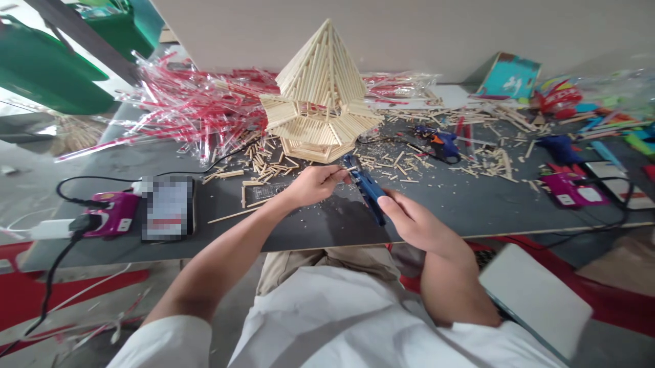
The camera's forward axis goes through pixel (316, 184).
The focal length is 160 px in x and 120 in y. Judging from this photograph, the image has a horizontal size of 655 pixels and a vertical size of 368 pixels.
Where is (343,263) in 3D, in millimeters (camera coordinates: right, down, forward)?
(63, 244, 373)

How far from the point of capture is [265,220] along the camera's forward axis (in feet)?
0.820

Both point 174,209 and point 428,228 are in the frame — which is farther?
point 174,209

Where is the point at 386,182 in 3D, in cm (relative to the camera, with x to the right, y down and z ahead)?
(15.8, -0.5, 36.4)

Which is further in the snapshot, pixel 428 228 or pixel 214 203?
pixel 214 203

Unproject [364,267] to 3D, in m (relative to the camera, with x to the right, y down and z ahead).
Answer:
(0.106, 0.246, 0.359)

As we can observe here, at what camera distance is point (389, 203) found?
0.727 feet

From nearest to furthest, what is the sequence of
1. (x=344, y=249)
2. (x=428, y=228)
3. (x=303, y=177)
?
(x=428, y=228) → (x=303, y=177) → (x=344, y=249)

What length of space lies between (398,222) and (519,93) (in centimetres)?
73.1

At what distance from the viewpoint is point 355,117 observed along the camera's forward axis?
0.290 meters

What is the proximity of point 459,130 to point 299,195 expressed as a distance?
0.511 m

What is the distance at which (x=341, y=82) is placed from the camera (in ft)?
0.711

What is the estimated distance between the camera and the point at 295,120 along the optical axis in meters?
0.281

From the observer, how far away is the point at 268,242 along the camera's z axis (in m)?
0.297

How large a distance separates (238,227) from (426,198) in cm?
38.0

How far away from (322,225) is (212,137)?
0.373m

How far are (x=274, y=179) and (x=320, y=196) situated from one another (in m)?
0.152

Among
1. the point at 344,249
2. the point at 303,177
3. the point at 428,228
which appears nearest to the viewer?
the point at 428,228

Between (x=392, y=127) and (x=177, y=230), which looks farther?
(x=392, y=127)

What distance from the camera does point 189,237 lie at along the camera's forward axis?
0.959 ft

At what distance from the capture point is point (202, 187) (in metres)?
0.337

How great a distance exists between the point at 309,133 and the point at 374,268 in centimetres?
39.9

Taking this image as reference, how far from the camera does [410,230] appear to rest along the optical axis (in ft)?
0.649
